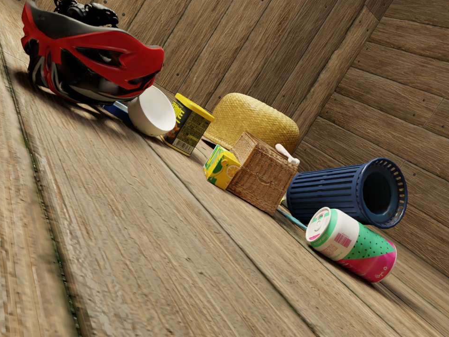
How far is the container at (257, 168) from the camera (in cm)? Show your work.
Edges: (230, 150), (288, 185)
Physical size ≈ 14.8 cm
Size in pixels = √((288 − 230)² + (185 − 150)²) = 68 px
Focal length ≈ 430 px
Depth = focal length × physical size / size in pixels = 430 × 14.8 / 68 = 93.6 cm
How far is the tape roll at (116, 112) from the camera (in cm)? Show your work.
Edges: (101, 105), (130, 123)
Physical size ≈ 7.1 cm
Size in pixels = √((130 − 101)² + (123 − 105)²) = 34 px
Depth = focal length × physical size / size in pixels = 430 × 7.1 / 34 = 89.8 cm
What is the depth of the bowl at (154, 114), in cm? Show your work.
Edges: (138, 95), (166, 133)
Physical size ≈ 9.4 cm
Size in pixels = √((166 − 138)² + (133 − 95)²) = 47 px
Depth = focal length × physical size / size in pixels = 430 × 9.4 / 47 = 86.0 cm
